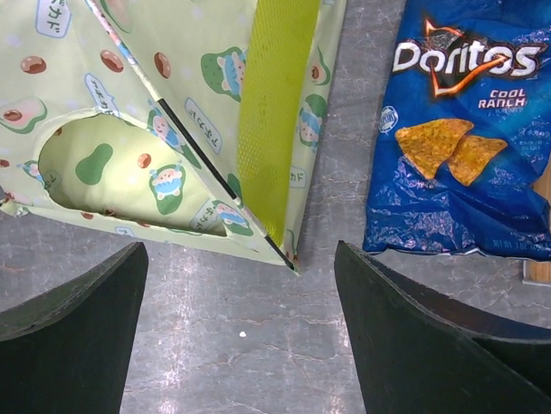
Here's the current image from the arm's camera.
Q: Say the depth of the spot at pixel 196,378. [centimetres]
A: ~43.9 cm
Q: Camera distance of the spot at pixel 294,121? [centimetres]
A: ~39.5 cm
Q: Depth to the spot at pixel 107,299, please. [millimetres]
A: ~102 mm
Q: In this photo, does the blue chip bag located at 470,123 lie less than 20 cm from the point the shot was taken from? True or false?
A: false
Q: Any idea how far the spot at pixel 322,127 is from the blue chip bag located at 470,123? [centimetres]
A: ~15.1 cm
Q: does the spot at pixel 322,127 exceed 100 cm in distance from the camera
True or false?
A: false
